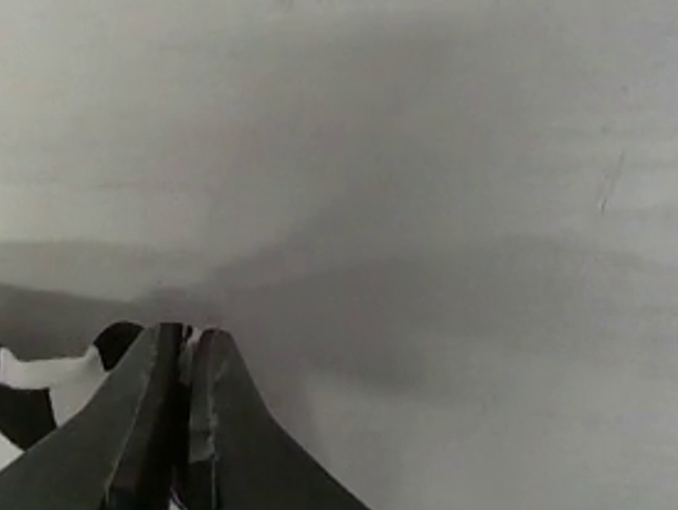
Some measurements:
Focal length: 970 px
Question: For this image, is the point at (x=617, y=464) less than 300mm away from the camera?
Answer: Yes

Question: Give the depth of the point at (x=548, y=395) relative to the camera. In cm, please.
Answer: 16.0cm

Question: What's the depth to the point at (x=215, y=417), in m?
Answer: 0.104m

